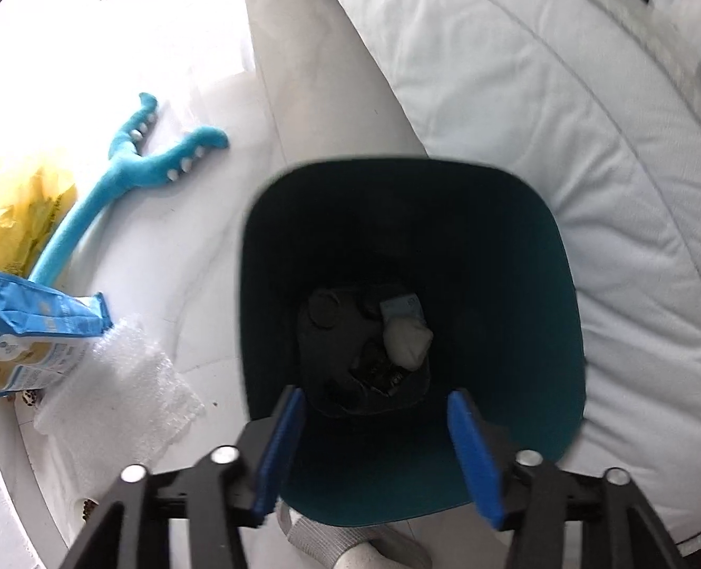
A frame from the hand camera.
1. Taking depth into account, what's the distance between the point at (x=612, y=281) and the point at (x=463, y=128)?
About 0.18 m apart.
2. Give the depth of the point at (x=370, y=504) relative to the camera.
Maybe 0.16 m.
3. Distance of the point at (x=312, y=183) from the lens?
Depth: 0.20 m.
